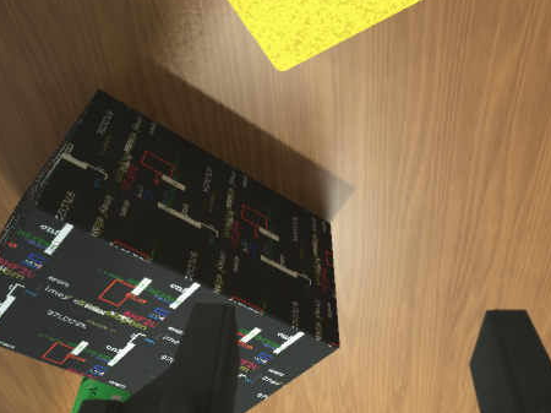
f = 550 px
Work out how far left or right the box seen at x=152, y=257 is from the claw. Tell me briefly. 0.07 m left, approximately.
Work out how far left or right point x=423, y=242 is from the claw. Tell me briefly. 0.05 m right, approximately.
Along the gripper's pointing direction, would the box seen at x=152, y=257 lie beyond a 0.14 m advance? No.
